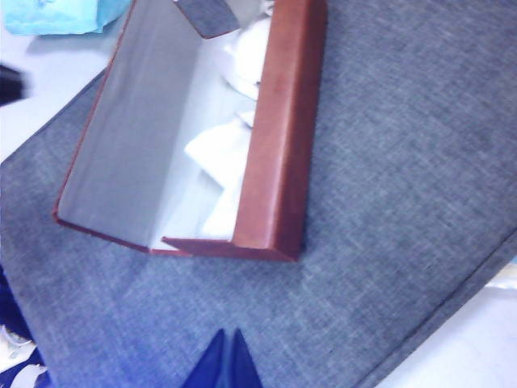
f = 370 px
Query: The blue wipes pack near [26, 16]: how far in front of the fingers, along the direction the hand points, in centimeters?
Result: Approximately 30.0 centimeters.
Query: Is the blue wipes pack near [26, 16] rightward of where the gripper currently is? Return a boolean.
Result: false
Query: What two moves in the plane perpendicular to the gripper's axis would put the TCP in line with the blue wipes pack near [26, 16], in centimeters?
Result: Left 21.2 centimeters; up 4.4 centimeters.
